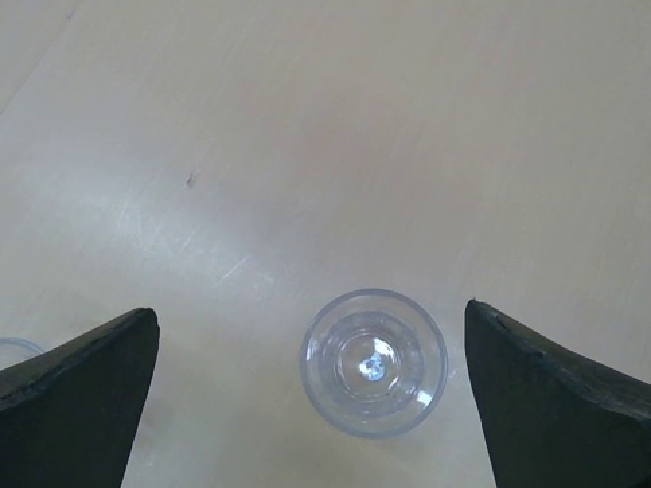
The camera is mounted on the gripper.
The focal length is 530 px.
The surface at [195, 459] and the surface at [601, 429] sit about 256 mm from each other.
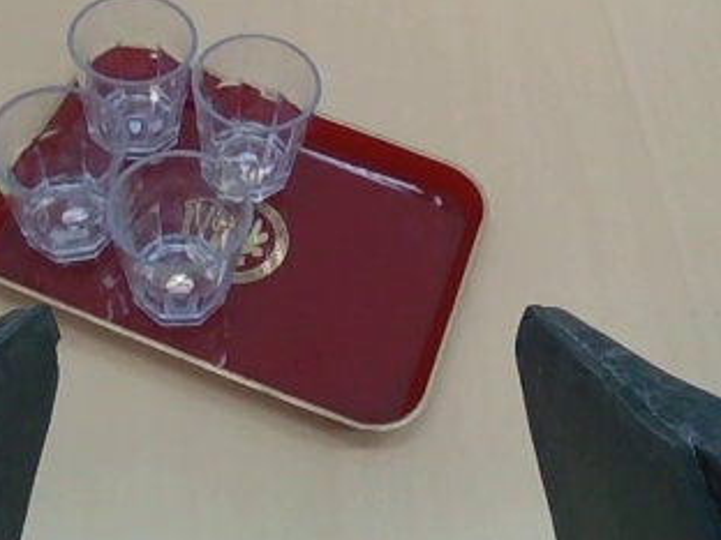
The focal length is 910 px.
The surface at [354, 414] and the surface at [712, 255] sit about 235 mm from each other.
